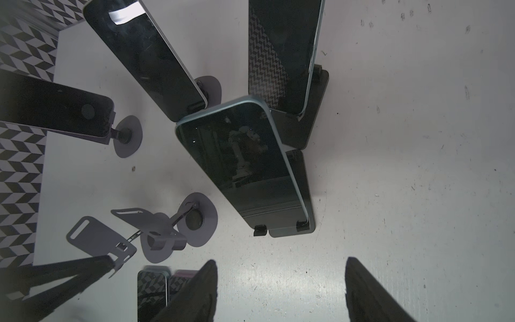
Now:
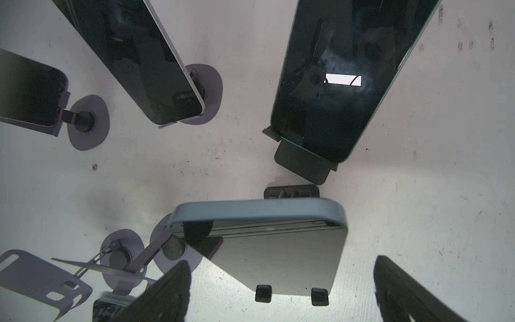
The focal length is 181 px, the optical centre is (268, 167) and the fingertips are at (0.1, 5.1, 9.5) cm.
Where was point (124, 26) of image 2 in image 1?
[148, 53]
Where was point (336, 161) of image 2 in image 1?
[297, 112]
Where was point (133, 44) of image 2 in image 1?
[155, 66]
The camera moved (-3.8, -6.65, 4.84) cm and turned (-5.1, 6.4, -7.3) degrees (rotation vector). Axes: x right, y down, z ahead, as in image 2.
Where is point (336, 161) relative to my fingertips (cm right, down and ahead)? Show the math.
Match in image 1: (297, 112)
Lens distortion: small, but non-square pixels can throw off triangulation
Depth ~ 14.9 cm
Right of the camera = (x - centre x) * depth / focal length = (336 - 268) * 14.9 / 181 = 5.6 cm
Down from the camera = (y - centre y) * depth / focal length = (161 - 167) * 14.9 / 181 = -0.5 cm
Offset = (right, down, depth) - fingertips = (5.6, -0.5, 14.9) - (0.1, 5.1, 9.5) = (5.5, -5.6, 5.4) cm
Between the fingers? no
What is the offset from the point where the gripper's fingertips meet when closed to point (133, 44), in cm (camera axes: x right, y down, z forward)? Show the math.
Match in image 1: (155, 66)
Lens distortion: small, but non-square pixels can throw off triangulation
Depth ~ 16.7 cm
Right of the camera ~ -12.6 cm
Down from the camera ~ -10.7 cm
Offset = (right, down, depth) - fingertips = (-12.6, -10.7, 16.7) - (0.1, 5.1, 9.5) = (-12.7, -15.8, 7.2) cm
Between the fingers? no
